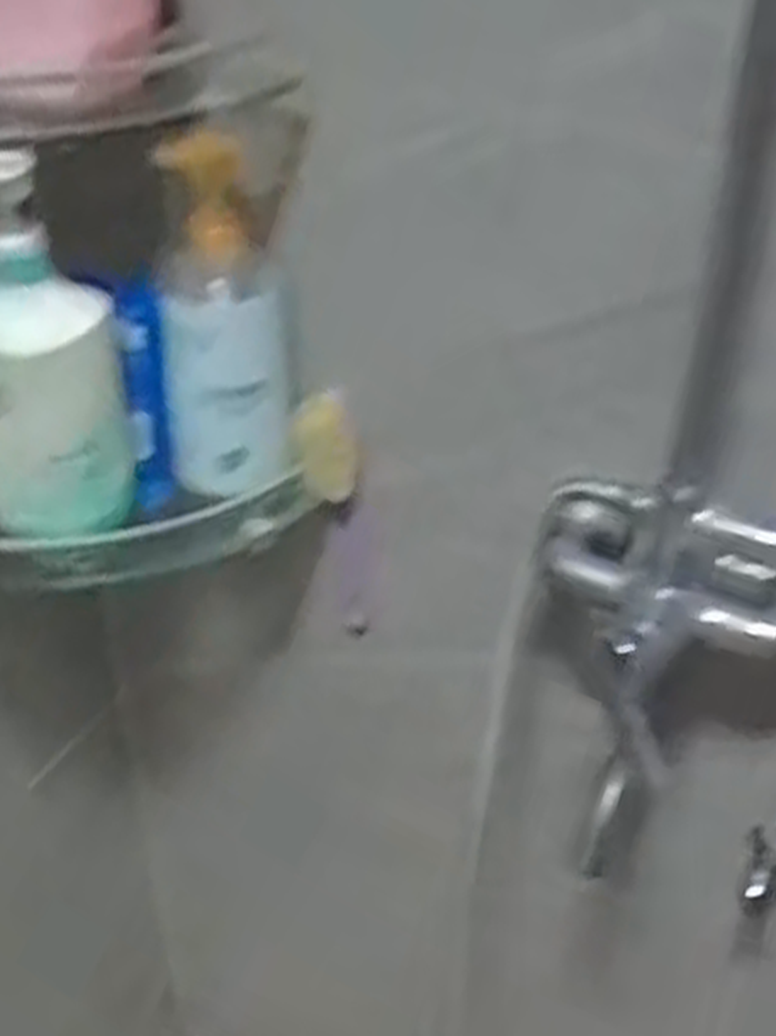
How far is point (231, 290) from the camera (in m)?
0.789
